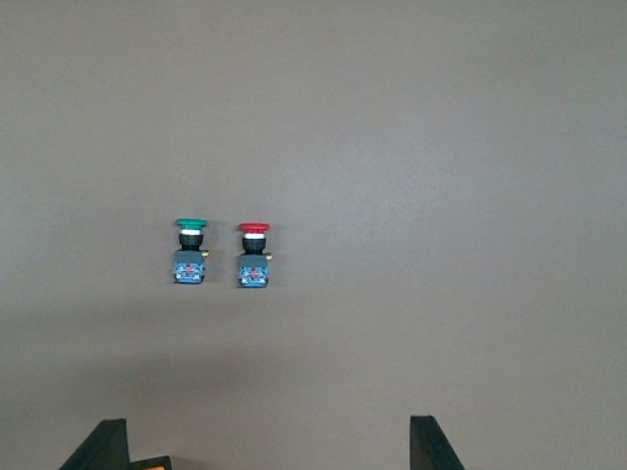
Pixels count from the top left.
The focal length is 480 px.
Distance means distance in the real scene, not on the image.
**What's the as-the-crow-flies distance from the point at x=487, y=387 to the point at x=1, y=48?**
about 75.4 centimeters

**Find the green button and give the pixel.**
x=191, y=252

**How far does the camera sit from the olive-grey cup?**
can't see any olive-grey cup

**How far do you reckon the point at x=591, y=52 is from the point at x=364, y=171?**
about 33.7 centimeters

